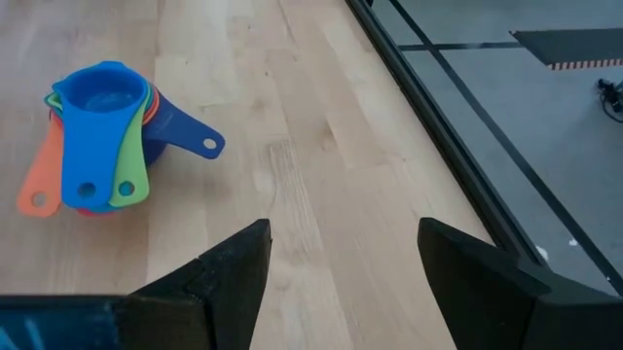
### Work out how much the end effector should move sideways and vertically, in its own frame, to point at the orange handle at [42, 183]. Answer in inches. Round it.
Left: 8 inches, then down: 1 inch

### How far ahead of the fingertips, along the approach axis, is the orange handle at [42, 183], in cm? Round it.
About 10 centimeters

